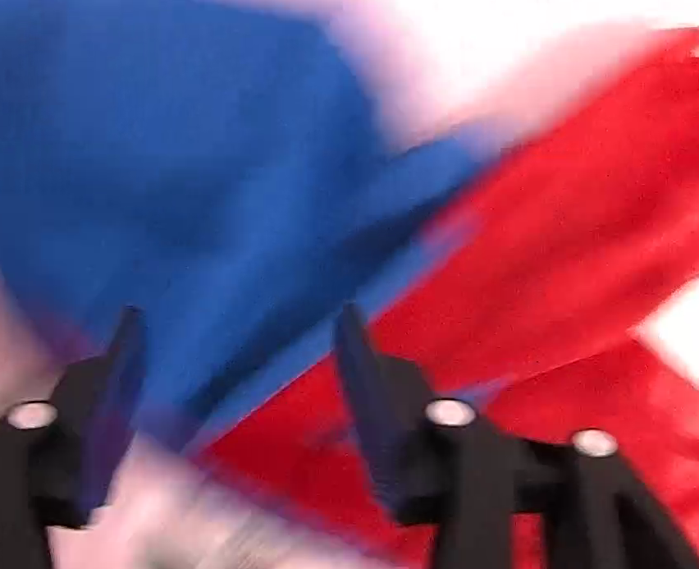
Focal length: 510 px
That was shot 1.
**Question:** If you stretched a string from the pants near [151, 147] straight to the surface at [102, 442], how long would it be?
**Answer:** Going straight from the pants near [151, 147] to the surface at [102, 442] covers 16.7 cm.

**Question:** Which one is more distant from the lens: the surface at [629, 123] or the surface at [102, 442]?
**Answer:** In terms of distance to the camera, between the surface at [629, 123] and the surface at [102, 442] the larger belongs to the surface at [629, 123].

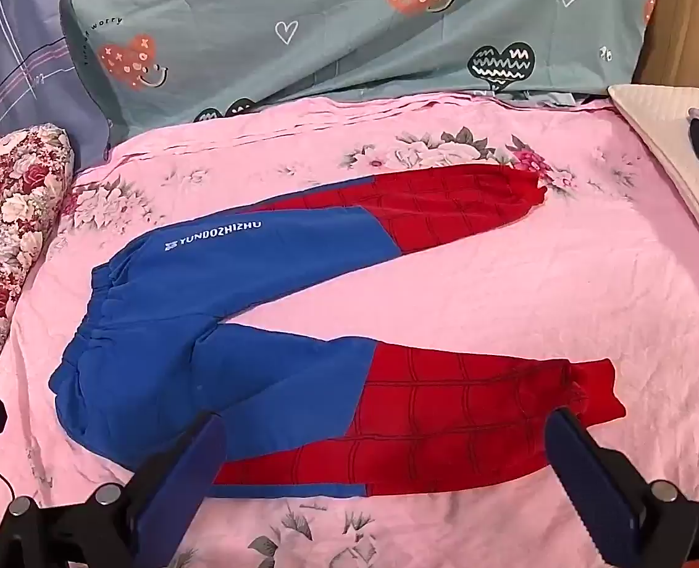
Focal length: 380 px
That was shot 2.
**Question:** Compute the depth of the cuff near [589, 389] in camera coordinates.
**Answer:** Relative to the camera, the cuff near [589, 389] sits at a depth of 25.8 cm.

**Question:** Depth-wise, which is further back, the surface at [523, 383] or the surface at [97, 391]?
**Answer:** Comparing the surface at [523, 383] with the surface at [97, 391], the object at greater depth is the surface at [97, 391].

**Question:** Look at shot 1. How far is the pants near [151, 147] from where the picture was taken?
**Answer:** The depth of the pants near [151, 147] is 21.0 cm.

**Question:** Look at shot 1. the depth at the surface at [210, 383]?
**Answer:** Along the camera's viewing axis, the surface at [210, 383] is 18.9 cm out.

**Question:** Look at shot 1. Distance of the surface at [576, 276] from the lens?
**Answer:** Seen from the camera, the surface at [576, 276] lies at a depth of 19.6 cm.

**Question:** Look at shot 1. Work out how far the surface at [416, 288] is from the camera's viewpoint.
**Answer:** Seen from the camera, the surface at [416, 288] lies at a depth of 19.5 cm.

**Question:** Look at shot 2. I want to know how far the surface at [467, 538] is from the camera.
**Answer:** In camera coordinates, the surface at [467, 538] has a depth of 22.2 cm.

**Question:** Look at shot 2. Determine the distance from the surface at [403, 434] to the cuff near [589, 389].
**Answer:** As the crow flies, the surface at [403, 434] to the cuff near [589, 389] is 16.0 cm.

